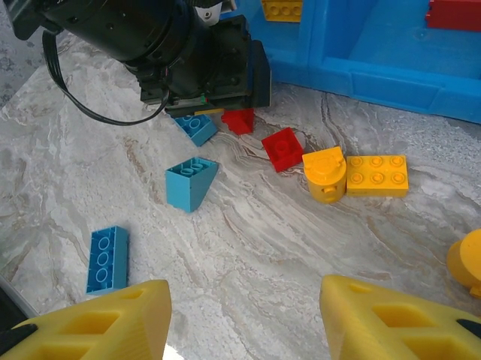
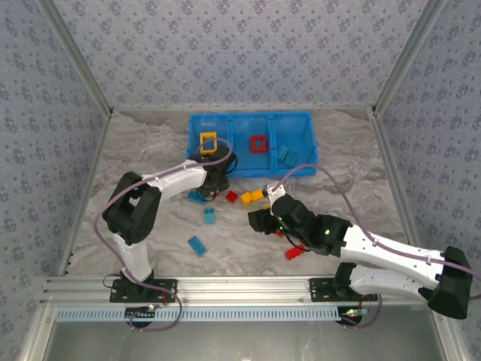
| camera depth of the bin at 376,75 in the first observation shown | 24.8 cm |
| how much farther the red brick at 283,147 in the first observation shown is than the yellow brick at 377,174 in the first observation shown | 4.4 cm |
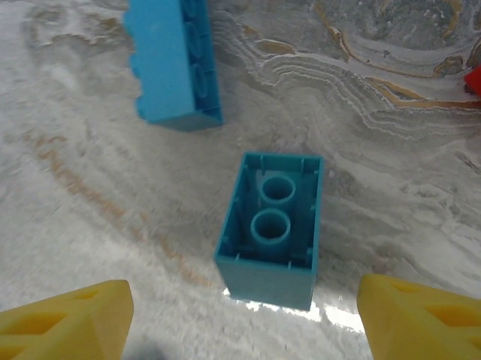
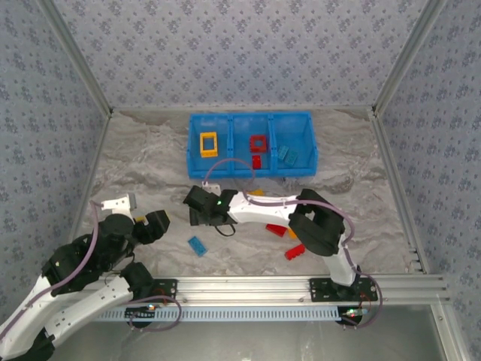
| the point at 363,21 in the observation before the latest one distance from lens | 11.2 cm |
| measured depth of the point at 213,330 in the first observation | 25.3 cm |
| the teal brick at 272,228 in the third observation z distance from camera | 10.7 cm |
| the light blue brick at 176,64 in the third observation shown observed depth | 9.9 cm |
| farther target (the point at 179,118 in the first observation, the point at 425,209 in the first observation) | the point at 179,118 in the first observation |
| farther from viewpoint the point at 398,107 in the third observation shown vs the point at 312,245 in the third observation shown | the point at 398,107 in the third observation shown |
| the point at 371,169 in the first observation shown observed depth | 25.1 cm |
